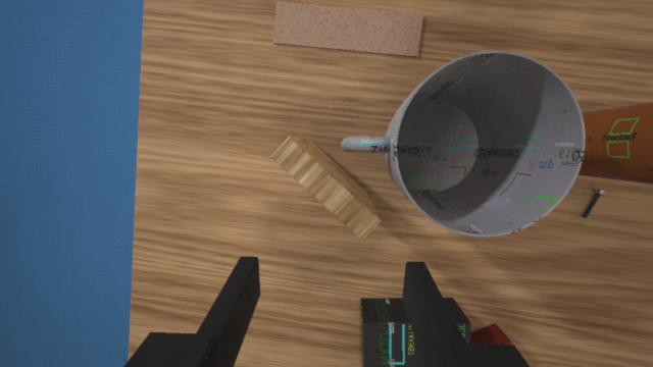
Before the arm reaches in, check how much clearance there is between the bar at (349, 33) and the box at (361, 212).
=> approximately 80 mm
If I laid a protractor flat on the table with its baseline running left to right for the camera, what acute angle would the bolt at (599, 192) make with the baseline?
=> approximately 65°
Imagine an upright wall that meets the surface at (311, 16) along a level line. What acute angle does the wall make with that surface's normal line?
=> approximately 0°
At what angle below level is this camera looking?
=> approximately 83°
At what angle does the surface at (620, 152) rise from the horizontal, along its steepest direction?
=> approximately 90°
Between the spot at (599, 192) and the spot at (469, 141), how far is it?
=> approximately 119 mm
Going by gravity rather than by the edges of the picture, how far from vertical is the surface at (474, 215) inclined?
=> approximately 3°
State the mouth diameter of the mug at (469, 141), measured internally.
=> approximately 95 mm
